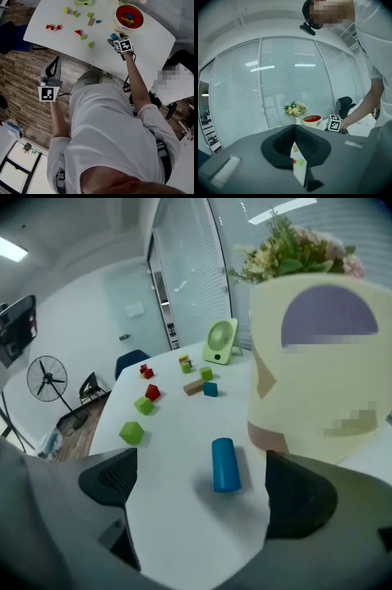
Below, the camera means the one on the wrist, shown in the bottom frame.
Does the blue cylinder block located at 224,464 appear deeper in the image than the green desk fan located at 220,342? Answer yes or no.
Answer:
no
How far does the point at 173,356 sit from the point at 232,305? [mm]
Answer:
~387 mm
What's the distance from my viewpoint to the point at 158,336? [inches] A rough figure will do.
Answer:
~82 in
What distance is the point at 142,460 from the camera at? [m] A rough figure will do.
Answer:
~0.16 m
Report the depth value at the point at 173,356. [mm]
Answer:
~592 mm
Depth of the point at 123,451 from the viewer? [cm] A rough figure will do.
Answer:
~7 cm
